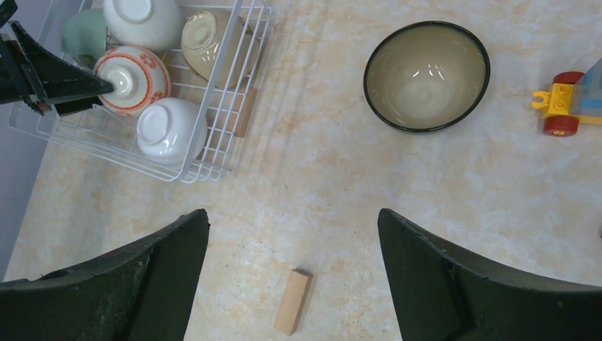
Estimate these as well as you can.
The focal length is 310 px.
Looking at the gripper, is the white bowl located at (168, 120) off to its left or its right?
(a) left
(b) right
a
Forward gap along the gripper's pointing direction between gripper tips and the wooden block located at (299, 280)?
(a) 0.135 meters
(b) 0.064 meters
b
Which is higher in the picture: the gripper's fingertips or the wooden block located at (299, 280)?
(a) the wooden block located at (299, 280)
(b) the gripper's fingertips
b
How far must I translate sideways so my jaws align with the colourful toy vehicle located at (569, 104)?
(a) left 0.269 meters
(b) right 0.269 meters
b
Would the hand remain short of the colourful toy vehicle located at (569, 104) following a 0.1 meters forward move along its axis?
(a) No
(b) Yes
b
